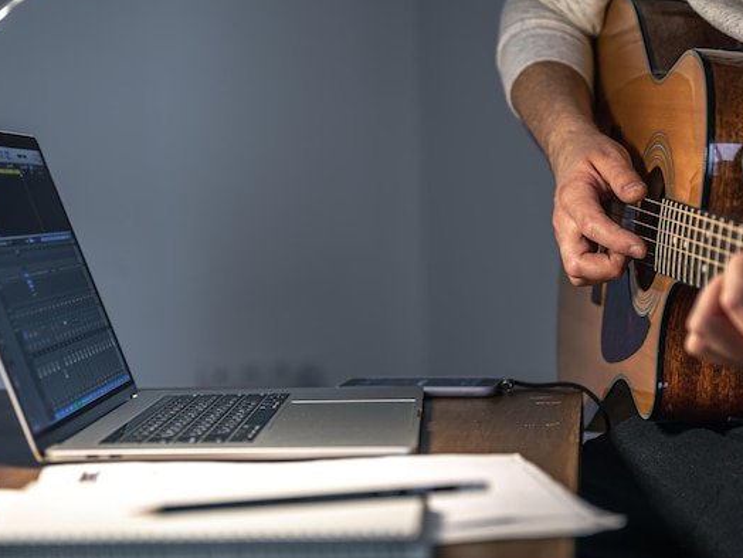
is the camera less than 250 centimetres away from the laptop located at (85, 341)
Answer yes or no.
yes
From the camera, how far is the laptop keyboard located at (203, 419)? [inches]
52.3 inches
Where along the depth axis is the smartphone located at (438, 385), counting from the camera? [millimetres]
1472 millimetres
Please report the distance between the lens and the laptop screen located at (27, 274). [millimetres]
1311 millimetres
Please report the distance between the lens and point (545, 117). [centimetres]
185.4 centimetres
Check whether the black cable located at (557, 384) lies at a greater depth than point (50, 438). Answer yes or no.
yes
